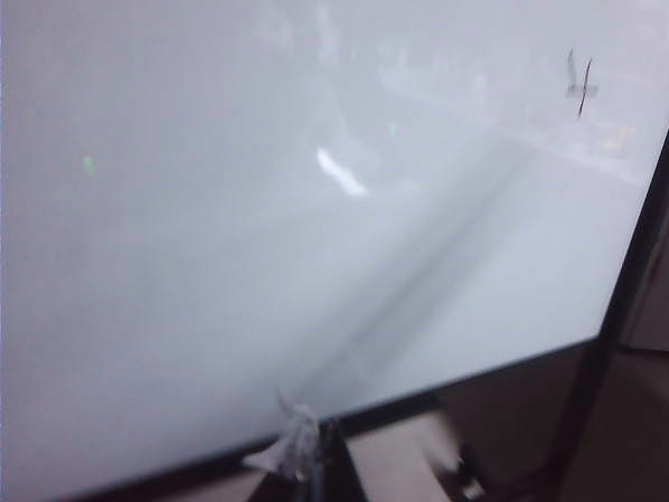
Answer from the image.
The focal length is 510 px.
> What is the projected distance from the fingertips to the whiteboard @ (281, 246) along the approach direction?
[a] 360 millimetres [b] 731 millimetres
[a]
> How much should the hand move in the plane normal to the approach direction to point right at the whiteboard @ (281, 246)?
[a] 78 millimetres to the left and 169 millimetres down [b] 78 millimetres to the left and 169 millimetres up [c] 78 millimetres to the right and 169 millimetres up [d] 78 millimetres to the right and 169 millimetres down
[a]
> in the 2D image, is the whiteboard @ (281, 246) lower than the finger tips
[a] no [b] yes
[a]
